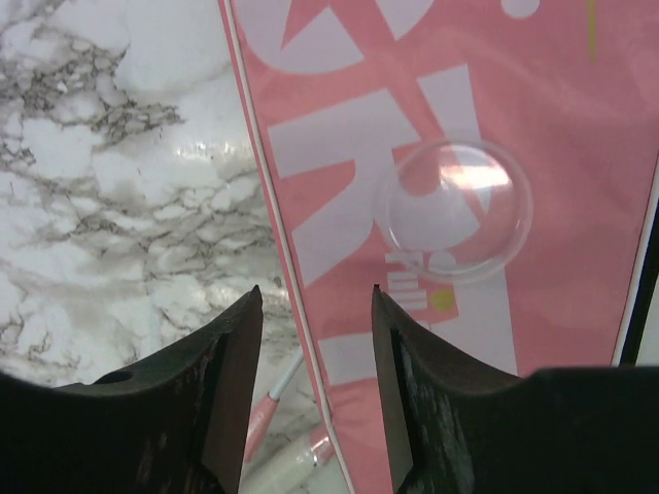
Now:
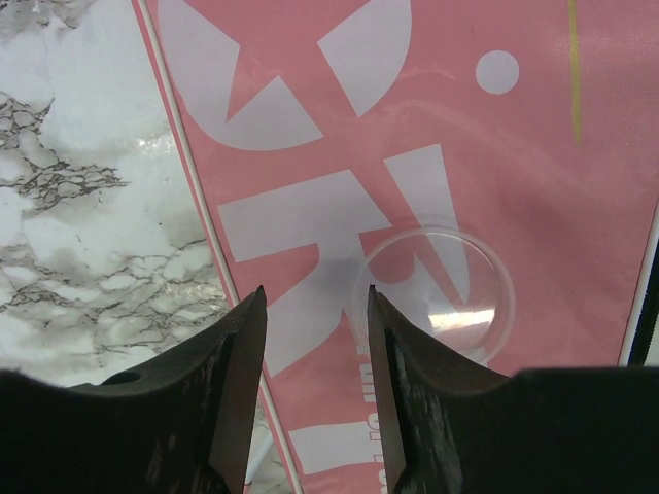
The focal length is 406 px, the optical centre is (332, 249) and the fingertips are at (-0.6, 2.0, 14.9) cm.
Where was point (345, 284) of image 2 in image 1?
[377, 195]
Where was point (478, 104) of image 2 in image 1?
[502, 28]
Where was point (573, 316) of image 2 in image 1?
[587, 226]
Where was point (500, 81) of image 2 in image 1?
[524, 5]
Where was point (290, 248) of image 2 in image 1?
[330, 163]
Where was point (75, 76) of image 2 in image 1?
[149, 25]
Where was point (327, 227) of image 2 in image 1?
[364, 144]
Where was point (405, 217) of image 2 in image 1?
[433, 132]
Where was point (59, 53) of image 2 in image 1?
[137, 3]
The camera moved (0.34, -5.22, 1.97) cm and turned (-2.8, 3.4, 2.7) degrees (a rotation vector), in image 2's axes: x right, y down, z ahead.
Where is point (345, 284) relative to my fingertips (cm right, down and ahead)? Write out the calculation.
Same point in image 1: (377, 195)
Lens distortion: small
Without the rotation = (377, 195) rotated by (2.8, -3.4, -2.7) degrees = (350, 173)
Parallax in y = 173 - 284 = -111 px
Pixels from centre = 173 - 249 = -76 px
Depth = (focal length * move down - pixels from centre * move ahead) / parallax = (406 * (-5.22) - (-76) * 1.97) / (-111) = (-2119.32 - (-149.72)) / (-111) = -1969.6 / (-111) = 17.7 cm
Right of the camera = (x - centre x) * depth / focal length = (345 - 332) * 17.7 / 406 = 0.6 cm
Down from the camera = (y - centre y) * depth / focal length = (284 - 249) * 17.7 / 406 = 1.5 cm
From the fingertips = (right, down, depth) - fingertips = (0.6, 1.5, 17.7) - (-0.6, 2.0, 14.9) = (1.2, -0.5, 2.8) cm
Between the fingers? no
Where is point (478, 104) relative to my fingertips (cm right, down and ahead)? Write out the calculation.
Same point in image 1: (502, 28)
Lens distortion: small
Without the rotation = (502, 28) rotated by (2.8, -3.4, -2.7) degrees = (468, 0)
Parallax in y = 0 - 104 = -104 px
Pixels from centre = 0 - 249 = -249 px
Depth = (focal length * move down - pixels from centre * move ahead) / parallax = (406 * (-5.22) - (-249) * 1.97) / (-104) = (-2119.32 - (-490.53)) / (-104) = -1628.79 / (-104) = 15.7 cm
Right of the camera = (x - centre x) * depth / focal length = (478 - 332) * 15.7 / 406 = 5.6 cm
Down from the camera = (y - centre y) * depth / focal length = (104 - 249) * 15.7 / 406 = -5.6 cm
From the fingertips = (right, down, depth) - fingertips = (5.6, -5.6, 15.7) - (-0.6, 2.0, 14.9) = (6.2, -7.6, 0.8) cm
Between the fingers? no
